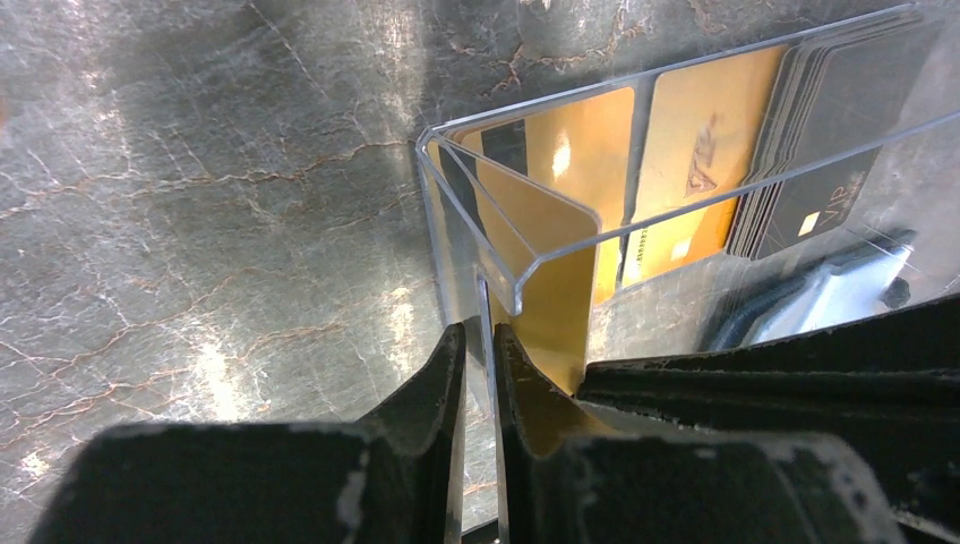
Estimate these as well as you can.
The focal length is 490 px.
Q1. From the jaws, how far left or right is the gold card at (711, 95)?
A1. 0.077 metres right.

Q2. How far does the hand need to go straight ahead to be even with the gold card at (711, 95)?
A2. About 0.068 metres.

